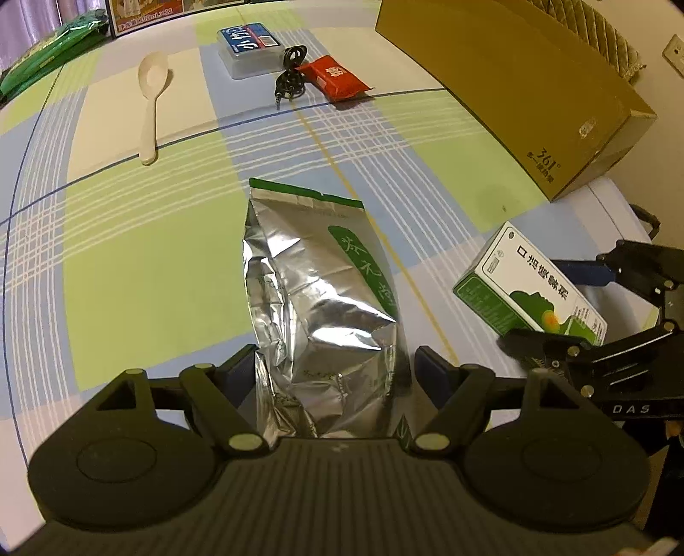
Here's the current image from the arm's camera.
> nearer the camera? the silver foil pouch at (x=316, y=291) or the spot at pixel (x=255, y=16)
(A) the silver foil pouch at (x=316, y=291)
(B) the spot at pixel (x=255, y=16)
(A) the silver foil pouch at (x=316, y=291)
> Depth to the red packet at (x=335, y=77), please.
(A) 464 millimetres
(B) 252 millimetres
(B) 252 millimetres
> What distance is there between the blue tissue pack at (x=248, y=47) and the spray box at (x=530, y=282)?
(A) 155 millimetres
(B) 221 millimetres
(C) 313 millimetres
(C) 313 millimetres
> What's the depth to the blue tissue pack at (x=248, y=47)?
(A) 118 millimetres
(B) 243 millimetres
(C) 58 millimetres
(B) 243 millimetres
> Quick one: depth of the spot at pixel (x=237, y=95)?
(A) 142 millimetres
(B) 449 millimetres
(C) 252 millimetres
(C) 252 millimetres
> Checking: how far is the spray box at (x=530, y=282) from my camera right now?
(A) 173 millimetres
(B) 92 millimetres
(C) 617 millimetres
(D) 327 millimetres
(A) 173 millimetres
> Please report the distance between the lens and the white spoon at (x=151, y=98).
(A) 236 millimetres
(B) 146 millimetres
(A) 236 millimetres
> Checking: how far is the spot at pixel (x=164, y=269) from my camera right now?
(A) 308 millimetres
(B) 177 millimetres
(B) 177 millimetres
